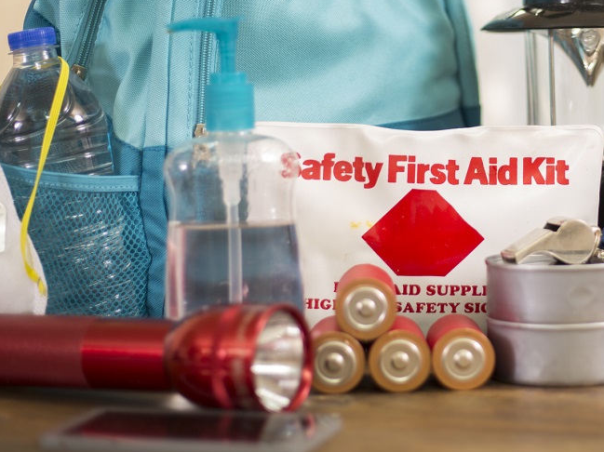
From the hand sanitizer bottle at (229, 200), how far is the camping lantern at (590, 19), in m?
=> 0.273 m
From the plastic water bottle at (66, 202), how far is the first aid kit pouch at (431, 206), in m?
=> 0.226 m
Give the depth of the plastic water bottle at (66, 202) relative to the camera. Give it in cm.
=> 92.0 cm
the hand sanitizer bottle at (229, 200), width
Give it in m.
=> 0.067 m
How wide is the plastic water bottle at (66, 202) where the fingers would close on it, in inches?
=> 2.5 in
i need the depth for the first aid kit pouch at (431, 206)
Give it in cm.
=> 89.1 cm
